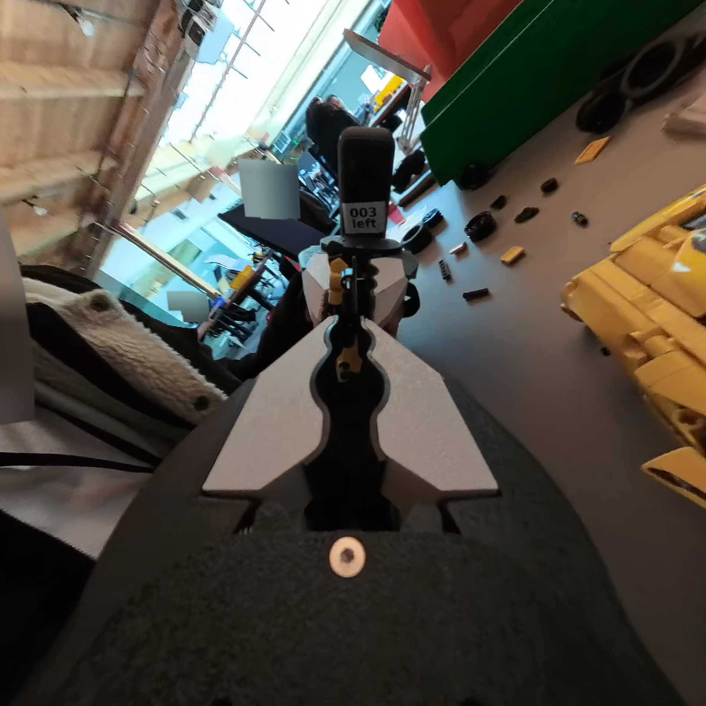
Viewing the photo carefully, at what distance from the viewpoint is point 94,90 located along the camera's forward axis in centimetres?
327.5

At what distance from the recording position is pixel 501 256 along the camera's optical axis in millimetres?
285

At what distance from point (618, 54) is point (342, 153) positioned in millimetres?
352

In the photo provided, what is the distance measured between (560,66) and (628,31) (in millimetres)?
60

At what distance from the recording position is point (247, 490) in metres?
0.064

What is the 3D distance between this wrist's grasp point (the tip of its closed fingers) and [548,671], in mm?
130

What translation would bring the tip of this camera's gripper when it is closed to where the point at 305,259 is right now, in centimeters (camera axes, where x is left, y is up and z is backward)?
(3.5, 5.5, -7.1)

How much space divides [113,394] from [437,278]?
1.171 feet

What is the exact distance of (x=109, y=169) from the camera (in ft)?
14.623

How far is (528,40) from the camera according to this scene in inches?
12.50

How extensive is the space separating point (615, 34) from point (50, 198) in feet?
19.835

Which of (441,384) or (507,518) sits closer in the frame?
(507,518)

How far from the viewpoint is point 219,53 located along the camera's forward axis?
144.42 inches

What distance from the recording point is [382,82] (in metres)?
4.333

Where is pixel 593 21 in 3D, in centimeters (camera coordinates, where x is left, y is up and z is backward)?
(-24.6, 34.0, -30.4)

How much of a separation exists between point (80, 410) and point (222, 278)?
4.408 metres

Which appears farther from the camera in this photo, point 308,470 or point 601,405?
point 601,405

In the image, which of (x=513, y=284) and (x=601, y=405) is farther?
(x=513, y=284)

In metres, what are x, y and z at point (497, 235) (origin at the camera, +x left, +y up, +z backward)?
(-0.151, 0.122, -0.309)

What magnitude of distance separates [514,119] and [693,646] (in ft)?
1.589

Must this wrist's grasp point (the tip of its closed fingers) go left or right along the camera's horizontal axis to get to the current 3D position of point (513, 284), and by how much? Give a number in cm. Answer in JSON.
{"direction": "right", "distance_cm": 13.6}

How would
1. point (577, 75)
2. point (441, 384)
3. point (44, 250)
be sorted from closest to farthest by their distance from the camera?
point (441, 384) → point (577, 75) → point (44, 250)

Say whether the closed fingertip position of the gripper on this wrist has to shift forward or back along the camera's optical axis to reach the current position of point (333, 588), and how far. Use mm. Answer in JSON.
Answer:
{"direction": "back", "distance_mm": 106}

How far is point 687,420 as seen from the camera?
3.85 inches

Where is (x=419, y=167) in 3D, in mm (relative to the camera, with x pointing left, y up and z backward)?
(-149, 416, -662)

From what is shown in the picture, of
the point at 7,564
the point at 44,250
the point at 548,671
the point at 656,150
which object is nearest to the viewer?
the point at 548,671

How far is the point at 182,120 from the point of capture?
4.689 m
